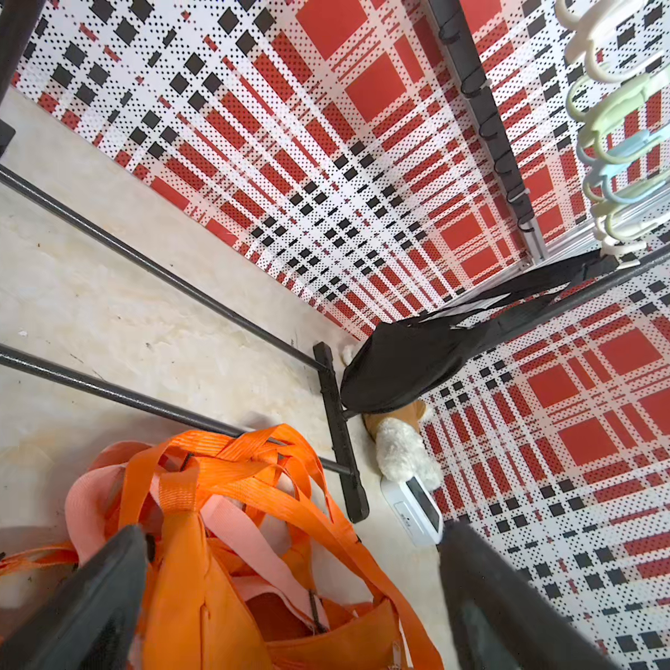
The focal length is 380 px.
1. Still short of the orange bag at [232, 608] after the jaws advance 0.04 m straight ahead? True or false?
true
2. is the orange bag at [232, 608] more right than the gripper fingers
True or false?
false
